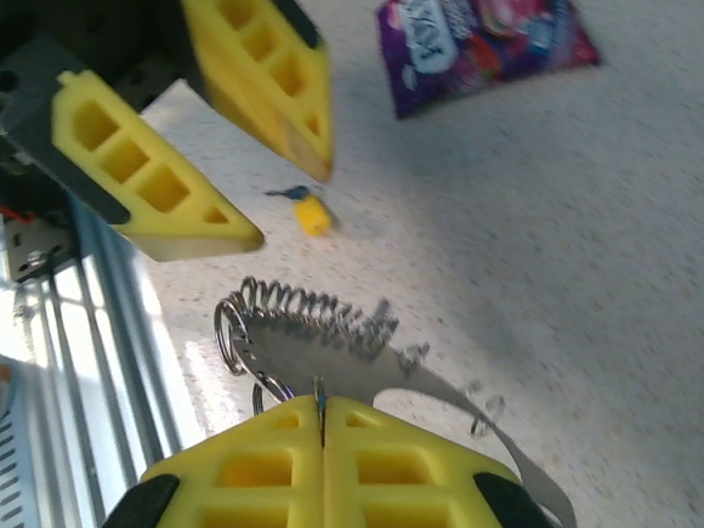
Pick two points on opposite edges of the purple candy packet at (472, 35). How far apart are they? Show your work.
Real size ≈ 15.8 cm
Edges: (384, 60), (573, 7)
Size in the image = √((573 − 384)² + (60 − 7)²) = 196 px
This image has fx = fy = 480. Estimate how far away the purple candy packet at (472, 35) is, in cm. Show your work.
Distance from the camera = focal length × real size ÷ size in the image = 480 × 15.8 ÷ 196 = 38.7 cm
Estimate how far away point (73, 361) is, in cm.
39.3
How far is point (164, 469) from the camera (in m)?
0.07
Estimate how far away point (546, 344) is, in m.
0.31
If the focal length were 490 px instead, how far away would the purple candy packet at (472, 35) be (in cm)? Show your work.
Distance from the camera = focal length × real size ÷ size in the image = 490 × 15.8 ÷ 196 = 39.5 cm
